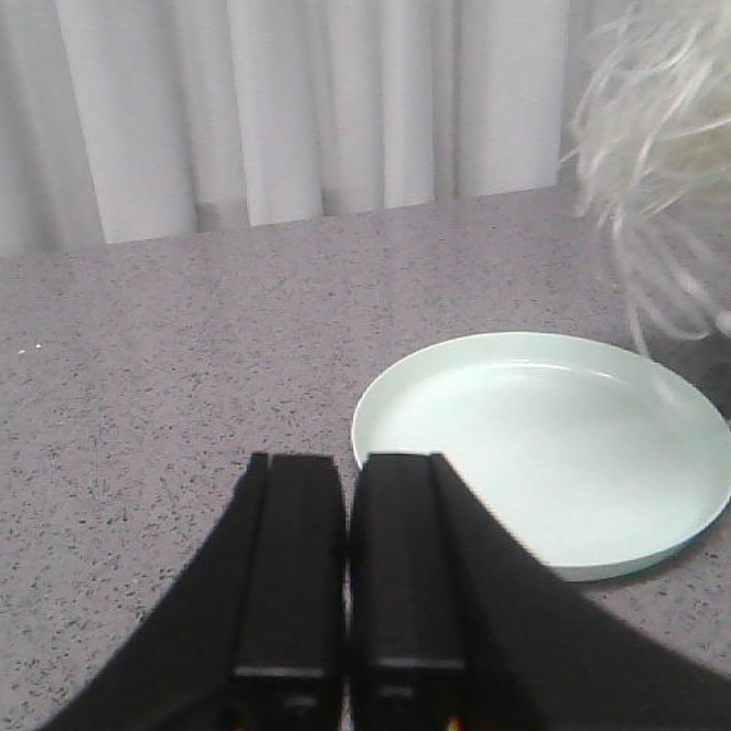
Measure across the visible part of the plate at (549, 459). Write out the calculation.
Actual span: about 18.2 cm
Edge pixels: (404, 358), (710, 525)
Span in pixels = sqrt((710 - 404)^2 + (525 - 358)^2) = 349 px
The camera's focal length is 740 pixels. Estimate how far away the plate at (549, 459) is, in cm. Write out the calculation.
Depth = focal length * actual span / span in pixels = 740 * 18.2 / 349 = 38.6 cm
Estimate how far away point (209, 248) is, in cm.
65.6
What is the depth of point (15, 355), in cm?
51.6
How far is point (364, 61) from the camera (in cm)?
66.6
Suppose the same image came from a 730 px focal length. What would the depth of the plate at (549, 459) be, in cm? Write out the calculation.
Depth = focal length * actual span / span in pixels = 730 * 18.2 / 349 = 38.1 cm
